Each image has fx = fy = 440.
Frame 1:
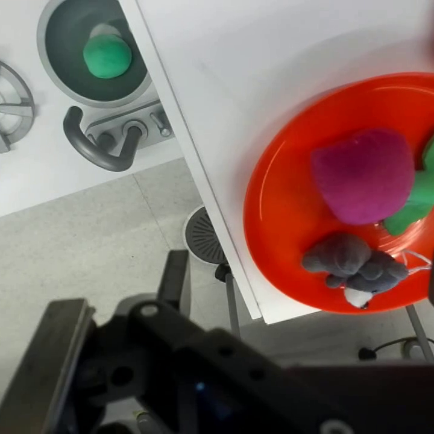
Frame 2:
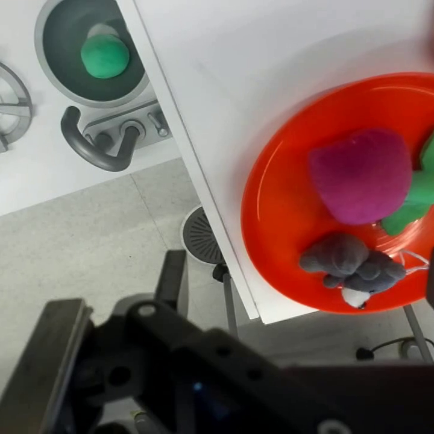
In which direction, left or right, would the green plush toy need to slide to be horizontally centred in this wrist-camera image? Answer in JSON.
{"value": "right"}

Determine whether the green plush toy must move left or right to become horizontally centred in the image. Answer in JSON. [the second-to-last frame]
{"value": "right"}

